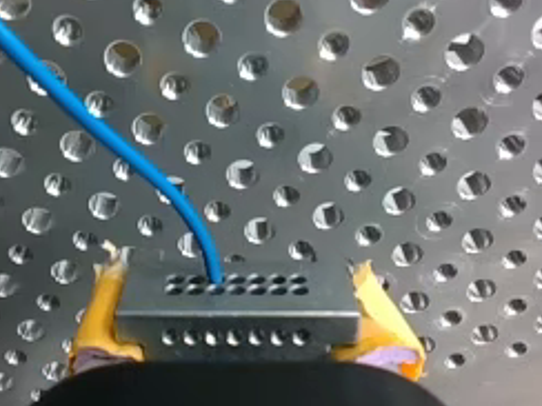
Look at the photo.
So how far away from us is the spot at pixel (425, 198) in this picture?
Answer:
about 0.191 meters
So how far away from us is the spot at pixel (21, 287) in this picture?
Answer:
about 0.201 meters
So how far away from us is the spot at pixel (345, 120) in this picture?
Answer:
about 0.178 meters
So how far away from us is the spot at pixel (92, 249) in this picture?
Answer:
about 0.194 meters
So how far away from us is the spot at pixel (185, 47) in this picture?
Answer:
about 0.160 meters
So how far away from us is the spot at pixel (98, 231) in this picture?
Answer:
about 0.191 meters
